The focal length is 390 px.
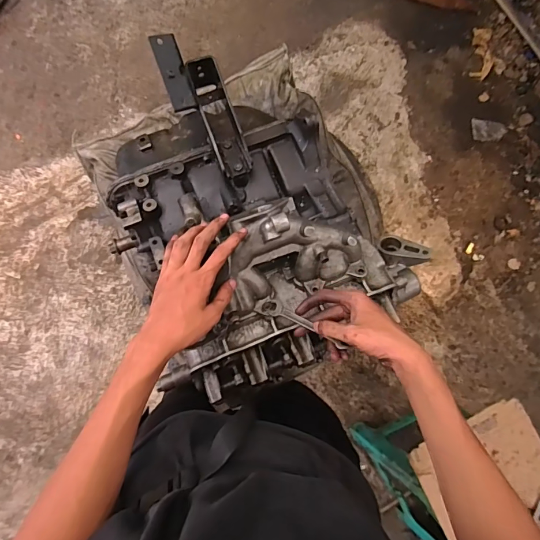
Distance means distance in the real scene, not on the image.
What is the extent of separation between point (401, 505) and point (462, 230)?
0.905 m

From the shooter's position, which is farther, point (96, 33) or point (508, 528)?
point (96, 33)

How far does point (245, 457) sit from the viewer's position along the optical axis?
16.47 inches

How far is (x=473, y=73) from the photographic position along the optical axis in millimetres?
1421

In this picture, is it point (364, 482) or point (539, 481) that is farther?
point (539, 481)

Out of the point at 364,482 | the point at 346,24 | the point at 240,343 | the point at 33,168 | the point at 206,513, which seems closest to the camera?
the point at 206,513

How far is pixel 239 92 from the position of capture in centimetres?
78.5

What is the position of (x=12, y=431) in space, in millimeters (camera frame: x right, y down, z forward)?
(-810, 502, 1245)

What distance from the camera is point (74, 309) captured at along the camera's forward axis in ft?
4.228

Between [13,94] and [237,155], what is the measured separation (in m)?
1.128

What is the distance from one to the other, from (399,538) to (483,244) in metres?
0.997

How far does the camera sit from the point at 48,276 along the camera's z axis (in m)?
1.282

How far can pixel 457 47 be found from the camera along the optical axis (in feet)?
4.632

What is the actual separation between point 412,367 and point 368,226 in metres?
0.418

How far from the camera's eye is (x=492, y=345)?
1.390 metres

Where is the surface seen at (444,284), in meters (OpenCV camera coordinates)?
(0.604, 0.043, 1.398)

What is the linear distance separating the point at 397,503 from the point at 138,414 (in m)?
1.178

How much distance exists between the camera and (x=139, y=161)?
2.166 feet

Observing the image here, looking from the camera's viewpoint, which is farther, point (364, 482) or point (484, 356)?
point (484, 356)

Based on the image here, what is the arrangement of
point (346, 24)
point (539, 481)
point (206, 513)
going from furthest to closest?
point (346, 24) → point (539, 481) → point (206, 513)

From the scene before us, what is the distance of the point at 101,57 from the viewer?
4.231 feet

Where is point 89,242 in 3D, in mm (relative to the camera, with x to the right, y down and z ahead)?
(-614, -96, 1304)

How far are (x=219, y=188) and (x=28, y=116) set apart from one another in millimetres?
1048
